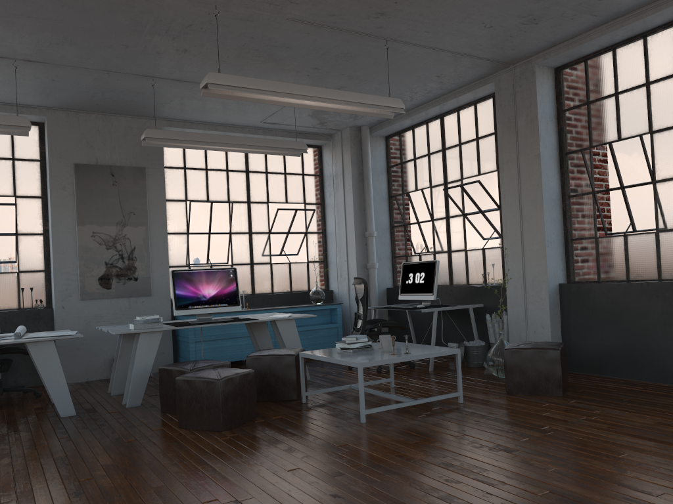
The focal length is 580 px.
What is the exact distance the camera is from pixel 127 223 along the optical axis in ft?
23.9

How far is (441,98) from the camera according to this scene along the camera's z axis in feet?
23.7

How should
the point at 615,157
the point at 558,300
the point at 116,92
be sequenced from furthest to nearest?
the point at 116,92 > the point at 558,300 > the point at 615,157

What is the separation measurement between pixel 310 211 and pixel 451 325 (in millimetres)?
2732

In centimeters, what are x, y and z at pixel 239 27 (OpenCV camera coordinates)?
(-83, -206, 497)

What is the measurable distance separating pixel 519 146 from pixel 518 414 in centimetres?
310

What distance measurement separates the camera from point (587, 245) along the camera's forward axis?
5900mm

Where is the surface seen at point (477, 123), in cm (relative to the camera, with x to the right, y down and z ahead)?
(173, -178, 715)

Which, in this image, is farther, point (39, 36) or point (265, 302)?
point (265, 302)

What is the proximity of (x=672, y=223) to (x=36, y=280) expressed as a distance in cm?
689

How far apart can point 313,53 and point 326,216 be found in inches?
144

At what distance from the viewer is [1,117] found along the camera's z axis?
17.2ft

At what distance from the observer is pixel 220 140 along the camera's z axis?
6.30 meters

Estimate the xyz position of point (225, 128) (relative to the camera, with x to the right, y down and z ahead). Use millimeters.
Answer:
(-1524, -1919, 8017)

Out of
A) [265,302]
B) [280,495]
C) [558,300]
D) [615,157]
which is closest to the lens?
[280,495]

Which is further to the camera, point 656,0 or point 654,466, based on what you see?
point 656,0

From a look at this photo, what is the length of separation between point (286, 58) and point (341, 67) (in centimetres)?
62

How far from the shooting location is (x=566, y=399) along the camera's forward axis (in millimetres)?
4715

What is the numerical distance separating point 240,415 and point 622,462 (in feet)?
8.53

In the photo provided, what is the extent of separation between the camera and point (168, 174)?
25.9 feet

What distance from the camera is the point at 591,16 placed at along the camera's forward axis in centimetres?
512

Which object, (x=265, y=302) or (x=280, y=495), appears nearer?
(x=280, y=495)

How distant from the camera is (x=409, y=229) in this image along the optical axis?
8.42m
